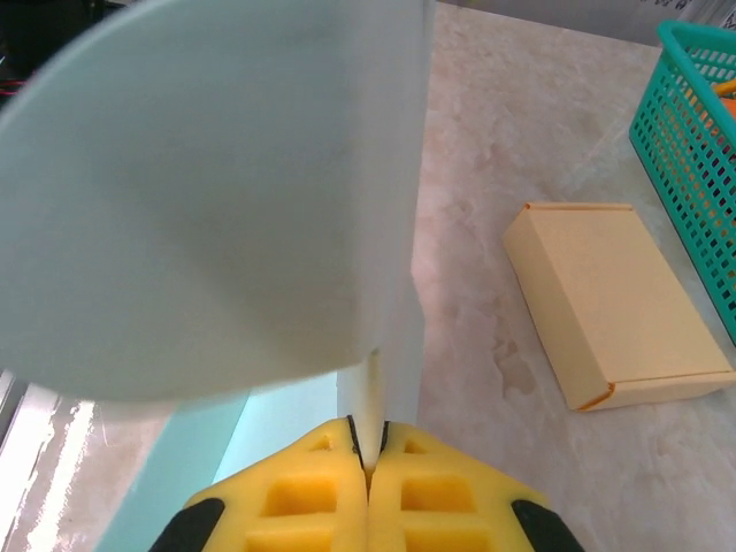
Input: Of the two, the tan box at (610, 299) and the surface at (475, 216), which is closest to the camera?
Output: Comparing the tan box at (610, 299) with the surface at (475, 216), the nearer to the camera is the tan box at (610, 299).
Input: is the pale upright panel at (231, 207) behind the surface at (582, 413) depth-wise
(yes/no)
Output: no
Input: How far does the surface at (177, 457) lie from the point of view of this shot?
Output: The surface at (177, 457) sits 0.228 metres from the camera.
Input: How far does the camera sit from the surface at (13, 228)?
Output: The camera sees the surface at (13, 228) at a depth of 0.052 metres.
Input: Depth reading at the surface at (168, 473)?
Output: The camera sees the surface at (168, 473) at a depth of 0.223 metres.
